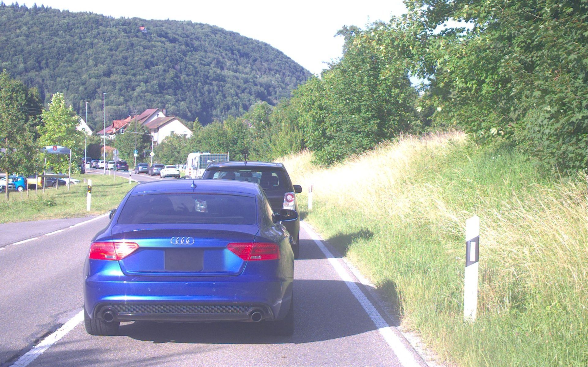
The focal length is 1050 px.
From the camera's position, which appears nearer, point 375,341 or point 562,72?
point 375,341

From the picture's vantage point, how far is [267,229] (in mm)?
8699

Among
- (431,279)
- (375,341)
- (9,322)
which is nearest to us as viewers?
(375,341)

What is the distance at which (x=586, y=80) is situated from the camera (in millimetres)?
18812

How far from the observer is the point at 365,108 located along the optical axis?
189ft

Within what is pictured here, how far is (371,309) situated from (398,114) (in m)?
46.6

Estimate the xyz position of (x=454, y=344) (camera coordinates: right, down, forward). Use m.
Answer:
(1.34, 1.35, 8.67)

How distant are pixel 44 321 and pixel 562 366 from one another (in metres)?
5.17

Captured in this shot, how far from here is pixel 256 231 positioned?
8.48 metres

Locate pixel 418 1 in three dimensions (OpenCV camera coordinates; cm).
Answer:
(317, -442, 2622)

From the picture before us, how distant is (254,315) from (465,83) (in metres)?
21.1

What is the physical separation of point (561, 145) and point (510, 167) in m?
3.78

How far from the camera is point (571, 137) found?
19.6 m

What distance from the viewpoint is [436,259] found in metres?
15.3

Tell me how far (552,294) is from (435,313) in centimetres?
112

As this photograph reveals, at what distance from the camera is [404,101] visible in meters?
57.9

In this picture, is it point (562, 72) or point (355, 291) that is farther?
point (562, 72)

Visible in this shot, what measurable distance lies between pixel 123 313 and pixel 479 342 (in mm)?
2820

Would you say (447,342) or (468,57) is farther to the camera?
(468,57)

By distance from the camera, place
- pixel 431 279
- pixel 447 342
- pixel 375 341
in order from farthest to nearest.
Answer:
1. pixel 431 279
2. pixel 375 341
3. pixel 447 342

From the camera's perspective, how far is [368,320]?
1053 centimetres

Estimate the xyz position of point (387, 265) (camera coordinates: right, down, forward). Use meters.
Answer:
(1.31, 1.17, 14.45)

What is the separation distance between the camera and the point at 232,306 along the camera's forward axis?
324 inches
